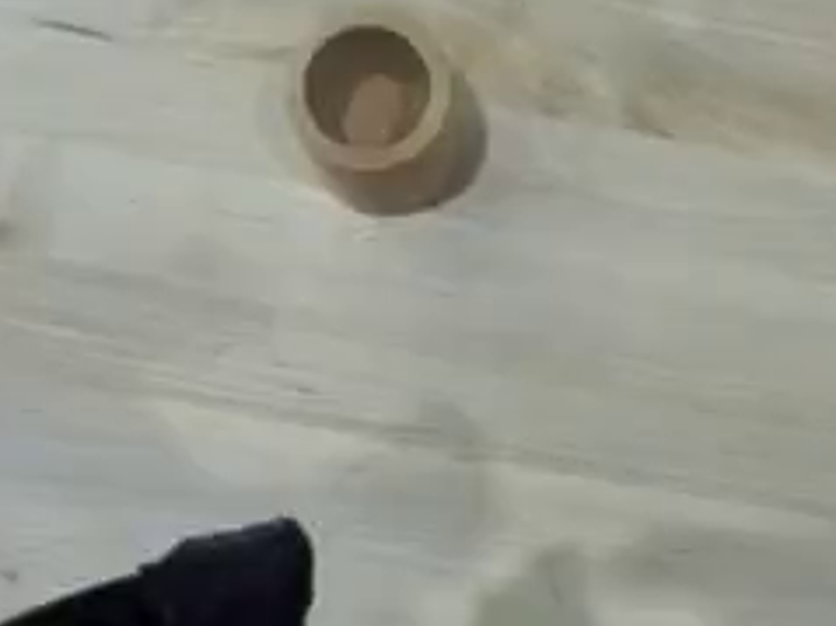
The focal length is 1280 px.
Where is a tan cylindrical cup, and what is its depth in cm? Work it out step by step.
Location: (386, 110)
Endpoints: (330, 32), (442, 201)
Apparent size = √((442 - 330)² + (201 - 32)²) = 203 px
Physical size ≈ 7.1 cm
Depth = focal length × physical size / apparent size = 1280 × 7.1 / 203 = 44.8 cm
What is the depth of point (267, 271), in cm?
48.8
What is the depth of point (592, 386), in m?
0.49
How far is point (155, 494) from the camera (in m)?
0.48
